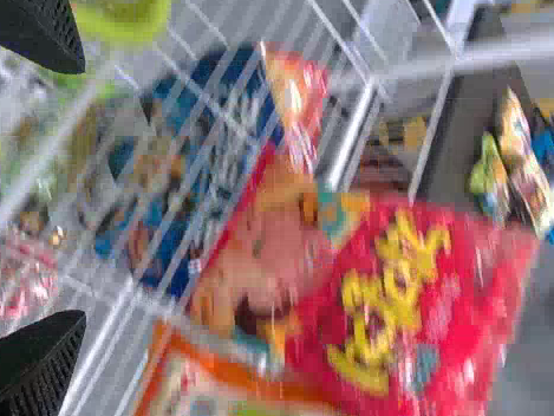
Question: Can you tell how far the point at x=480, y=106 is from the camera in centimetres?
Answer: Around 121.7 centimetres

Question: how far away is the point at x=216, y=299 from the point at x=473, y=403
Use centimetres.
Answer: Around 18.5 centimetres

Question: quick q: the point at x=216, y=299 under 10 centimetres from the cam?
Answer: No

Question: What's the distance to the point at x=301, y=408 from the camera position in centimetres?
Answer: Around 31.8 centimetres

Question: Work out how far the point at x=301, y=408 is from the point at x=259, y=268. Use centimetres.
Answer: Around 9.8 centimetres

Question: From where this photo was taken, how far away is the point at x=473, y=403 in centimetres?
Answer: Around 29.8 centimetres

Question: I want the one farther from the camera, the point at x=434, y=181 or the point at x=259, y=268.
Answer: The point at x=434, y=181

